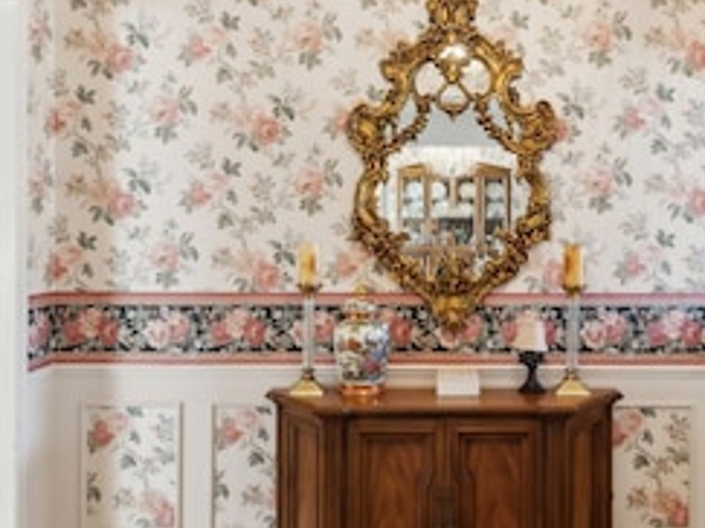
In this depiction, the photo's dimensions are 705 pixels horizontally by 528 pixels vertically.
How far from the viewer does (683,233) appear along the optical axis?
3256mm

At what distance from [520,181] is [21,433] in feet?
6.63

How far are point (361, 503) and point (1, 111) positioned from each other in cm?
186

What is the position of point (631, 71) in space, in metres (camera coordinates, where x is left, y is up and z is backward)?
(-1.07, 0.74, -3.24)

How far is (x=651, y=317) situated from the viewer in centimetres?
328

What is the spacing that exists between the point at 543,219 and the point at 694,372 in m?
0.83

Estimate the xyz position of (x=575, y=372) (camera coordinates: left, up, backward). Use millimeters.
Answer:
(-845, -403, -3234)

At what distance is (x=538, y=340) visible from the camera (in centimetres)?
310

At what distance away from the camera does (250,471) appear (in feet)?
11.4

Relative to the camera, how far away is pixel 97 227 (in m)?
3.48

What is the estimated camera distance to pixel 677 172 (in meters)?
3.24

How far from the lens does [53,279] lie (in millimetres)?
3479

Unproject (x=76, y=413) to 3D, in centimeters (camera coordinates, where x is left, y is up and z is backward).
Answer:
(104, -57, -354)

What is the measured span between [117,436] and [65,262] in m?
0.70

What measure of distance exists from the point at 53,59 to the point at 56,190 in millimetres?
500

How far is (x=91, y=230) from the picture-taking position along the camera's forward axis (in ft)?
11.4

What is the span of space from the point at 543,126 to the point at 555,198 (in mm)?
281

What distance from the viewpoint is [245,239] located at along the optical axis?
3.42 m
